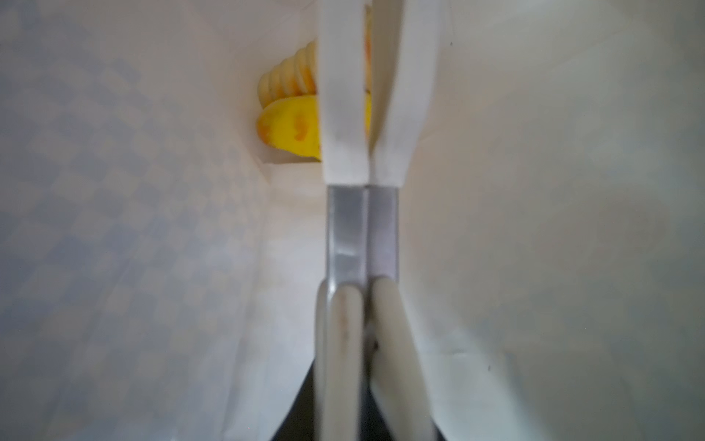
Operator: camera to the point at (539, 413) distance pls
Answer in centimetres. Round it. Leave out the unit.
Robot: 17
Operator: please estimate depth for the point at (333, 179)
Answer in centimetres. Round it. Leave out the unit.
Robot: 7
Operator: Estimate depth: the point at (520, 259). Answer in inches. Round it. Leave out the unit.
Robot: 8
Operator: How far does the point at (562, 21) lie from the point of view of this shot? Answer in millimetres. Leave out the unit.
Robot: 209
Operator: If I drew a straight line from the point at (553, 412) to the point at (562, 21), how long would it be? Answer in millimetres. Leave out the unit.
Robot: 285
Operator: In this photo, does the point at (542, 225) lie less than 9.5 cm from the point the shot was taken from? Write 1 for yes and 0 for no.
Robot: 0
